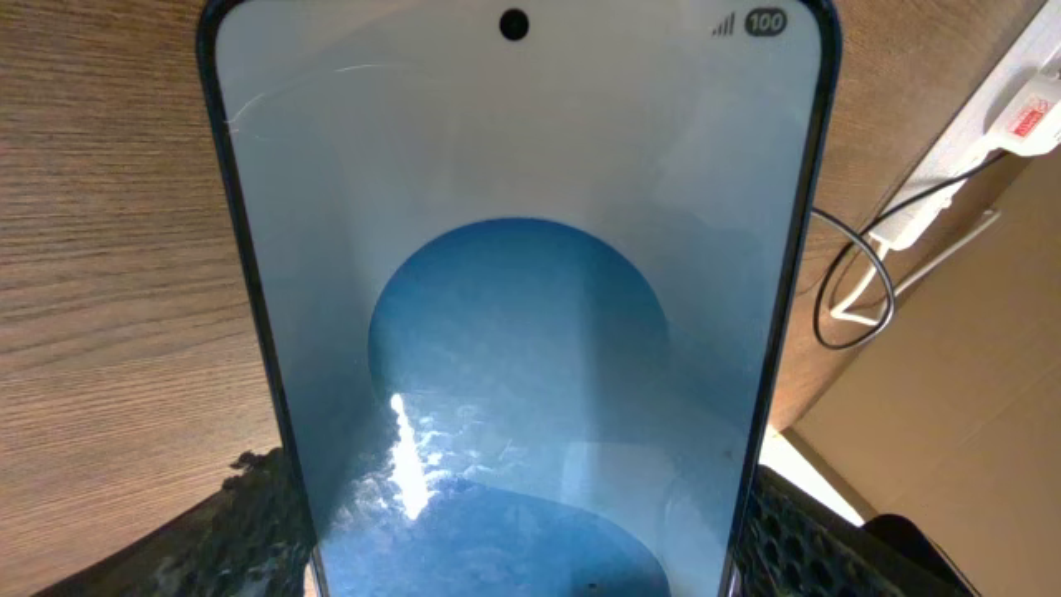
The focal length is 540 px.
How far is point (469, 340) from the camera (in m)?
0.08
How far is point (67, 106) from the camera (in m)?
0.11
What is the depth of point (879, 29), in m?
0.27
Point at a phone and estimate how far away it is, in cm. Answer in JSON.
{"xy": [521, 166], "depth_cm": 7.3}
